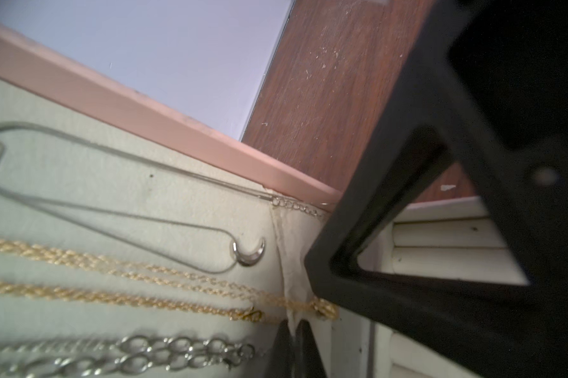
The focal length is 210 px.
- Operator question: how far should I jog the arm left/right and up/down to center on the small crescent pendant at (249,255)? Measure in centimeters. Return JSON. Positive means right and down.
- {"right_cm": -1.8, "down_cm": -2.4}
- In the direction the fingers point, how far is the jewelry box at (168,123) ahead of the jaws? Measure in centimeters. Return JSON.
- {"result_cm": 1.8}
- As seen by the hand camera, should the hand move up or down to line up on the jewelry box at (168,123)? Return JSON.
- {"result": "up"}
- How much left-right adjustment before the fingers are lined up with the jewelry box at (168,123)? Measure in centimeters. Return JSON. Use signs: + is right.
- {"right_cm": -4.4}
